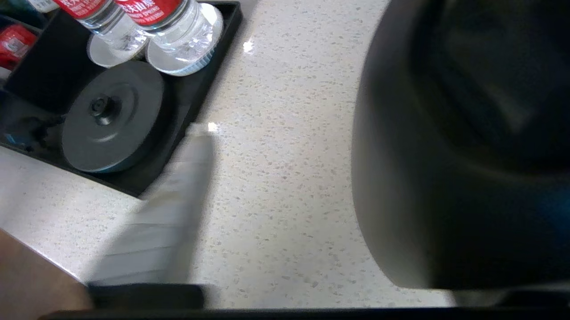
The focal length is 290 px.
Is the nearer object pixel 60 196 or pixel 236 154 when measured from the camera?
pixel 236 154

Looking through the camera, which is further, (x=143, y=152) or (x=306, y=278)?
(x=143, y=152)

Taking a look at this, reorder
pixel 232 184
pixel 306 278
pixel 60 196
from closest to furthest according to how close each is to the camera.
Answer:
pixel 306 278 < pixel 232 184 < pixel 60 196

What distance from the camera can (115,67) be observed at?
0.350 metres

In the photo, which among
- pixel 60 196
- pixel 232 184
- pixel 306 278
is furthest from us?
pixel 60 196

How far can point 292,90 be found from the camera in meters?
0.280

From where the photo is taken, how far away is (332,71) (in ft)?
0.894

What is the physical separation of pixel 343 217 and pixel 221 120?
157 millimetres

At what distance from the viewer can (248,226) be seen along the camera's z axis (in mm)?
245

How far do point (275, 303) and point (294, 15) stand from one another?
11.23 inches

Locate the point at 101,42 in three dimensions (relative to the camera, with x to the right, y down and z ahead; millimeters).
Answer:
(-246, -157, 384)

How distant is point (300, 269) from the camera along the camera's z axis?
21.9 centimetres

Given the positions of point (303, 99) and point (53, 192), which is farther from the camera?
point (53, 192)

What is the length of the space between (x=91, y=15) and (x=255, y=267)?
1.068ft

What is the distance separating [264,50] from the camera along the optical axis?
310 millimetres

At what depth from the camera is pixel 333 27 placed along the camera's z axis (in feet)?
0.956

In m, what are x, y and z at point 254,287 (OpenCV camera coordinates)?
(-0.023, 0.102, 0.225)

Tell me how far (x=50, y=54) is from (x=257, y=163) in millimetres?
312

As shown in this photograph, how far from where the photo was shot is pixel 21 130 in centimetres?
33.5

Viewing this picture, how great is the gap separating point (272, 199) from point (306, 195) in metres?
0.030

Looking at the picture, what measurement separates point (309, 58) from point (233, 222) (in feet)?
0.573

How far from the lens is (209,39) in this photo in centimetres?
31.5

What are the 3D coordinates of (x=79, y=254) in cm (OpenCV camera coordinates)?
(-21.1, 9.9, 29.4)
